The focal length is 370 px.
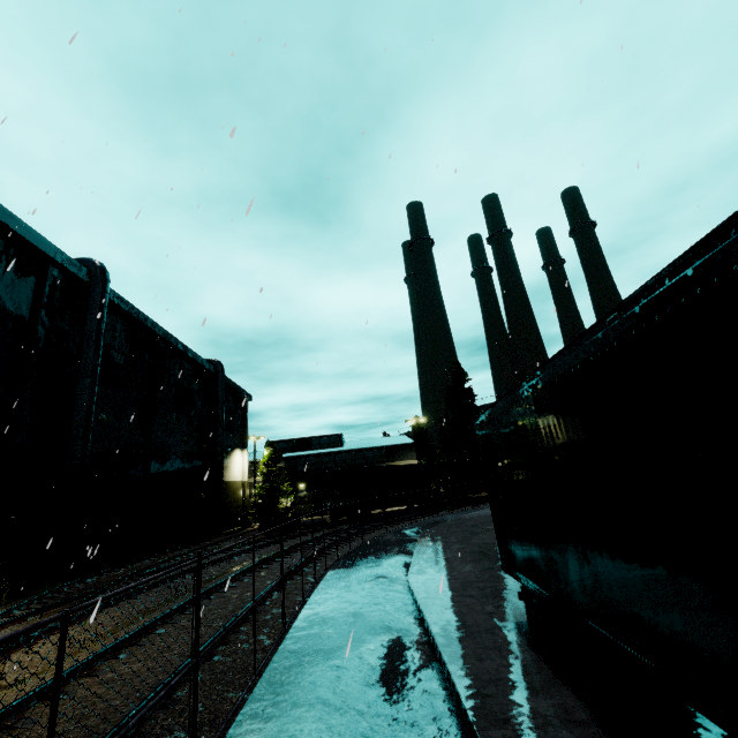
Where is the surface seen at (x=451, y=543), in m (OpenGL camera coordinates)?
(3.42, -7.25, -15.30)

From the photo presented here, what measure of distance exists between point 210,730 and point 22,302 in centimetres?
2059

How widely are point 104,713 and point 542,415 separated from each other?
7.18 metres

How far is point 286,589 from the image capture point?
424 inches

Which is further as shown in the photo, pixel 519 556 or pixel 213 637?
pixel 213 637

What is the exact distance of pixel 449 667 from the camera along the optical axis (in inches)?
210

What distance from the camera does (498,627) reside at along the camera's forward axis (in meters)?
6.50

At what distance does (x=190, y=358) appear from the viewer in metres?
32.1

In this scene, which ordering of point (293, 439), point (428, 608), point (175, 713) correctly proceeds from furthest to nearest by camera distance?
point (293, 439) → point (428, 608) → point (175, 713)

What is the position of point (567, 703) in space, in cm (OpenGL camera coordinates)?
(227, -383, -422)

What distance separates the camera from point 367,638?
281 inches

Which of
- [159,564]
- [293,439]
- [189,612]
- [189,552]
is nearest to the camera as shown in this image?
[189,612]

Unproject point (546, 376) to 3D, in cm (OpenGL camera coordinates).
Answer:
(203, -9, -423)

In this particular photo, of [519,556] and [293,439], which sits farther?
[293,439]

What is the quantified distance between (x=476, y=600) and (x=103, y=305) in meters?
22.2

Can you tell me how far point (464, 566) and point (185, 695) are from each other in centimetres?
815

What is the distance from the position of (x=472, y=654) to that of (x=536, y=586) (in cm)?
155

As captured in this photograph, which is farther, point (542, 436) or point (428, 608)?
point (428, 608)

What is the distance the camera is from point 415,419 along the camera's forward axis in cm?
4378

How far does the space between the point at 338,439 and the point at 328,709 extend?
4748cm

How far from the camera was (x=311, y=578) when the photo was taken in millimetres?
12211

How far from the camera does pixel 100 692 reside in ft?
18.8

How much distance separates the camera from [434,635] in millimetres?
6473
